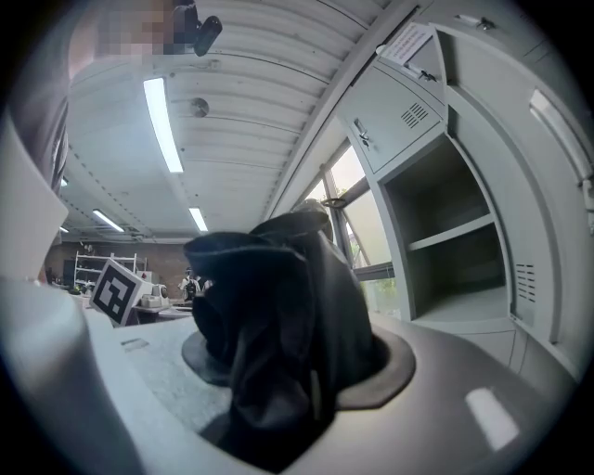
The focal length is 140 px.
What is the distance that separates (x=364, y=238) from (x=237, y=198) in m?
2.692

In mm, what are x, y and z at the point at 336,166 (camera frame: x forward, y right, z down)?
(1765, 534, -966)

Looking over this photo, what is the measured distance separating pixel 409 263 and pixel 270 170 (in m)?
2.478

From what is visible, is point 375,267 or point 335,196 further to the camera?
point 335,196

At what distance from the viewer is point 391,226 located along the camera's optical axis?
360 mm

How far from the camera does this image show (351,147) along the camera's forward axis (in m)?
1.489

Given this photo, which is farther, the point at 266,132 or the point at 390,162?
the point at 266,132

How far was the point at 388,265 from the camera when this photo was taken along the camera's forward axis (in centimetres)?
102.1

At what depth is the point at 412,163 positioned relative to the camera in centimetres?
30.5

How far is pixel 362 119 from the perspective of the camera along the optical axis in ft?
1.367

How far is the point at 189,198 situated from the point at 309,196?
8.276ft

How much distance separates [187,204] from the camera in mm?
2469

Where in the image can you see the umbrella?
(278, 316)

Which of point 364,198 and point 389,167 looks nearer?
point 389,167

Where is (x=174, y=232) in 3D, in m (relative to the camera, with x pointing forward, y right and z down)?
(3.425, -3.725, -0.137)

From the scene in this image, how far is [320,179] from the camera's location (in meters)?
2.103

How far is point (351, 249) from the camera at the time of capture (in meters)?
1.505

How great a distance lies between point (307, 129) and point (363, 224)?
4.402 feet
